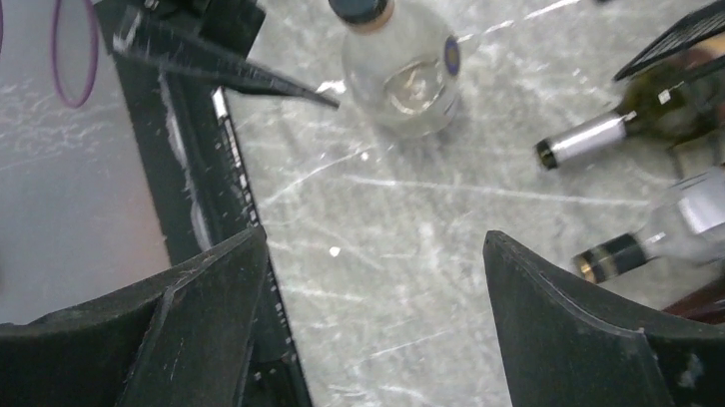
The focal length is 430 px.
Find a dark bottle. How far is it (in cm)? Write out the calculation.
Location: (682, 102)
Edge pixels: (662, 61), (694, 137)
Apparent size = √((694 − 662)² + (137 − 61)²) = 82 px
Physical size ≈ 6.8 cm
Depth = focal length × physical size / apparent size = 430 × 6.8 / 82 = 35.7 cm
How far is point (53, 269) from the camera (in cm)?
52.6
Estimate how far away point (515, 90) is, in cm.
43.5
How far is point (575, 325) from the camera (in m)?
0.07
